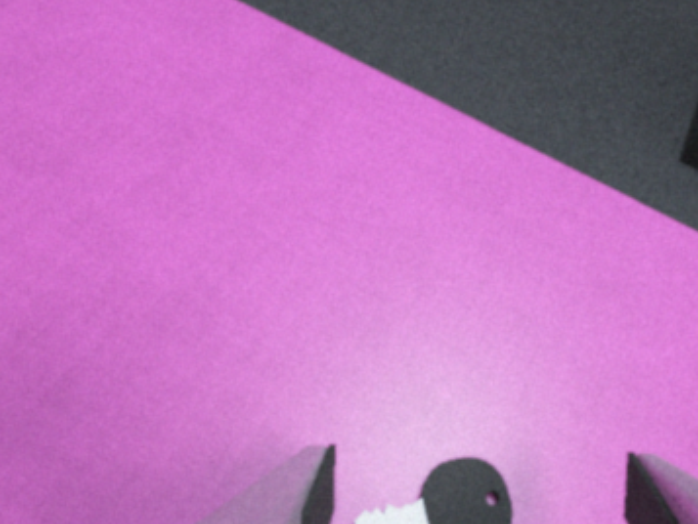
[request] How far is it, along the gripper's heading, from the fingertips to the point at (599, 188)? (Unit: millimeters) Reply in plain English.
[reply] Along where the gripper points, the separation between its tips and the point at (599, 188) is 131 millimeters.
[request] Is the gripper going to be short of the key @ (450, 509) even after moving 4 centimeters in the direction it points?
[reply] Nope.
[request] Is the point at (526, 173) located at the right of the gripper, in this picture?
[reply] Yep.
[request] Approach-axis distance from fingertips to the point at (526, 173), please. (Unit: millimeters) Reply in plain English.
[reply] In the gripper's forward direction, the gap from the tips to the point at (526, 173) measures 128 millimeters.
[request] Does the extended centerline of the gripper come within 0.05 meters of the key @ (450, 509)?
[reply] Yep.
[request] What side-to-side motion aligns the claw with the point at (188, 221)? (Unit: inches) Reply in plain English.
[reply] Centering the tool tip on the point at (188, 221) calls for a sideways translation of 3.6 inches left.
